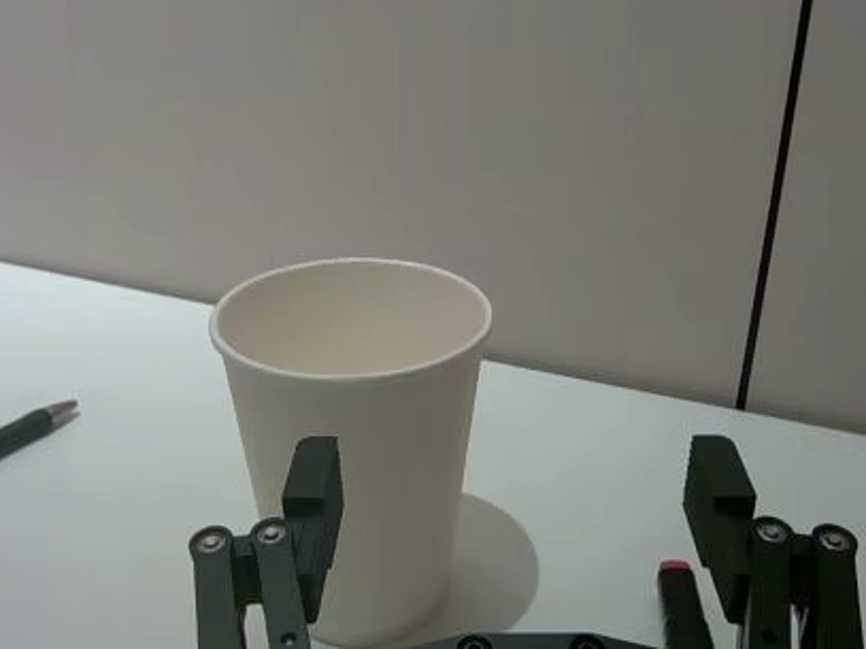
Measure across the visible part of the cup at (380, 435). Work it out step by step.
Real size ≈ 12.9 cm
Edge pixels: (334, 261), (429, 614)
Size in the image = √((429 − 334)² + (614 − 261)²) = 366 px
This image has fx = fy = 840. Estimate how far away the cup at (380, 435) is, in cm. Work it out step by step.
Distance from the camera = focal length × real size ÷ size in the image = 840 × 12.9 ÷ 366 = 29.6 cm
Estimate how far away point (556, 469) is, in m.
0.381
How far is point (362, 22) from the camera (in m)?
0.427
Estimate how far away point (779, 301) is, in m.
0.404
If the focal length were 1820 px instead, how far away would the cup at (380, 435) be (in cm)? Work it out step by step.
Distance from the camera = focal length × real size ÷ size in the image = 1820 × 12.9 ÷ 366 = 64.1 cm
